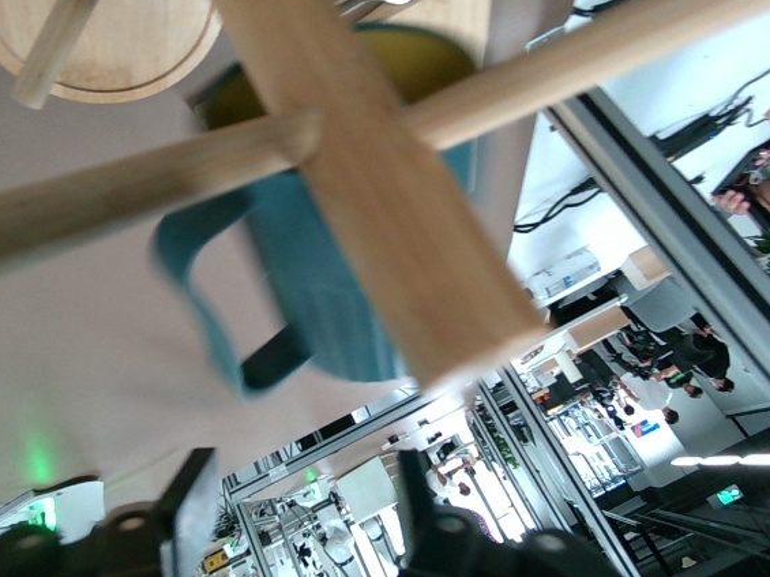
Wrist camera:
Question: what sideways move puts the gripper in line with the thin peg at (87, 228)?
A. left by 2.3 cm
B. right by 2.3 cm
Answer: A

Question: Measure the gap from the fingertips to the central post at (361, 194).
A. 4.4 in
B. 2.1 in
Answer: A

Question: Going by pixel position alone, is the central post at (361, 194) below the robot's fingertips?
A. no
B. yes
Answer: A

